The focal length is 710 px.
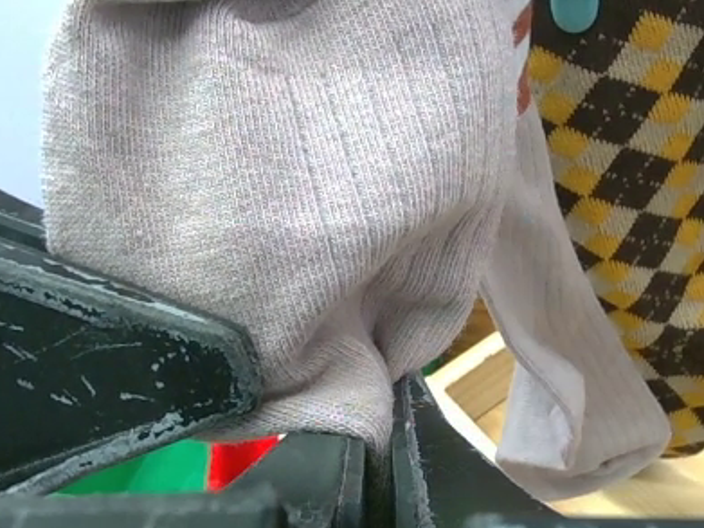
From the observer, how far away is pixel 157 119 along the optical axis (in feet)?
0.343

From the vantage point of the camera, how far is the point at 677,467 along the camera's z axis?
407mm

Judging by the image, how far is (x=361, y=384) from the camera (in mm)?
108

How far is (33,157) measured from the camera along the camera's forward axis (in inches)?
32.40

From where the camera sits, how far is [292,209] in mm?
102

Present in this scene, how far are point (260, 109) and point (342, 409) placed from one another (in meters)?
0.045

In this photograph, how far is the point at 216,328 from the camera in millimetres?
100

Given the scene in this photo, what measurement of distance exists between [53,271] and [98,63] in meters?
0.030

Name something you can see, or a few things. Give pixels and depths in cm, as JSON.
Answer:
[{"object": "pale sock", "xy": [283, 155], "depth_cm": 10.3}]

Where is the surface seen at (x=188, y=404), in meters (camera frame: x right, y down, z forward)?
(-0.023, 0.020, 0.102)

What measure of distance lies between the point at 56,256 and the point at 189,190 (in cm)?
2.2

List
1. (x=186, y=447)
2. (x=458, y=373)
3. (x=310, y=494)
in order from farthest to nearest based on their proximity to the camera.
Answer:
(x=186, y=447)
(x=458, y=373)
(x=310, y=494)

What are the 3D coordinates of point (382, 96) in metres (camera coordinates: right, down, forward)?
(0.005, -0.025, 0.105)

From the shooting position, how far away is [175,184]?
10.4cm

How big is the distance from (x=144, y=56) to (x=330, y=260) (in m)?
0.039

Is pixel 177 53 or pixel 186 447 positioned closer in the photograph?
pixel 177 53

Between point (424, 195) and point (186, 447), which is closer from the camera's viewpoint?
point (424, 195)

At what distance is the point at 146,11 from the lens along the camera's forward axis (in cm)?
10.2
